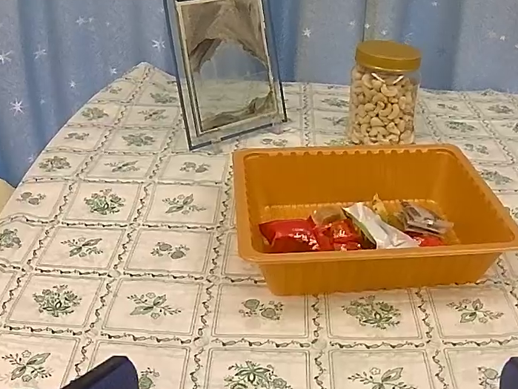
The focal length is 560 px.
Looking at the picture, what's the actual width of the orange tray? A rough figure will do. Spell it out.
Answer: eleven inches
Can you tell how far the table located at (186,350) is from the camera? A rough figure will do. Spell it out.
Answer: eighteen inches
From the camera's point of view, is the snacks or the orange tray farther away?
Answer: the snacks
